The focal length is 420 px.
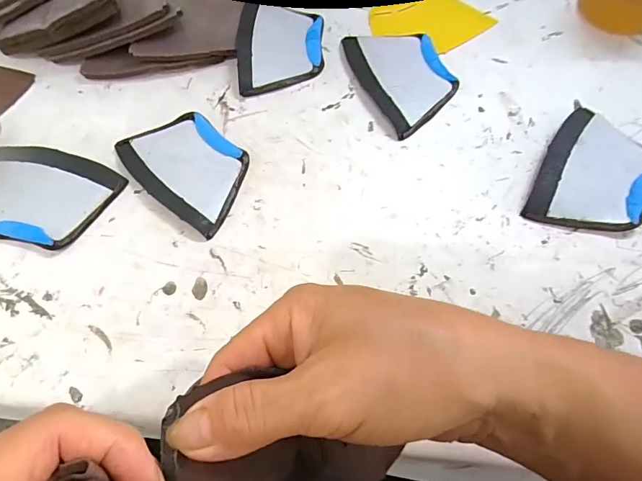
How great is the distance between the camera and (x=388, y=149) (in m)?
0.33

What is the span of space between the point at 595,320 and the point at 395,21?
28.1 centimetres

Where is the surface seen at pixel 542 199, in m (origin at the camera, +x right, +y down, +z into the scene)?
(0.154, -0.029, 0.311)

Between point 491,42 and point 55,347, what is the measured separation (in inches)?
16.26

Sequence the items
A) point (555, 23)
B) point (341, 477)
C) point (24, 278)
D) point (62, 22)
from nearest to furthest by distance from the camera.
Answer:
point (341, 477) → point (24, 278) → point (62, 22) → point (555, 23)

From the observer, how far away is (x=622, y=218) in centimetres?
30.4

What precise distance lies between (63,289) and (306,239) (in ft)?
0.56

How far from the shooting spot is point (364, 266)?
0.29 m

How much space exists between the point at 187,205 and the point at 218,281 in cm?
6.0

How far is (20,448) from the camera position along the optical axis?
0.395 feet

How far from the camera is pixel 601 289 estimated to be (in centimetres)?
29.5

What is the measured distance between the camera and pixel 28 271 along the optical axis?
0.924 feet

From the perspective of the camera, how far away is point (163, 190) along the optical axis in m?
0.30

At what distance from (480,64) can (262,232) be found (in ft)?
0.76

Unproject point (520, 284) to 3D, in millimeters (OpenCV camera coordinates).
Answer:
(131, 29, 294)

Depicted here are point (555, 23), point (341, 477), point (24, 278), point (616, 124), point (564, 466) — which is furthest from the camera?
point (555, 23)

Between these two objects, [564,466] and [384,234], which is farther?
[384,234]

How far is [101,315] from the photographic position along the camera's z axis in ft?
0.89

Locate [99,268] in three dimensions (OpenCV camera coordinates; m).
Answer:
(-0.155, 0.020, 0.284)

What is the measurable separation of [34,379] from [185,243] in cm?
12.8

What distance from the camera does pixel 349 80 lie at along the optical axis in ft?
1.16

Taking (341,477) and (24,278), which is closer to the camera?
(341,477)
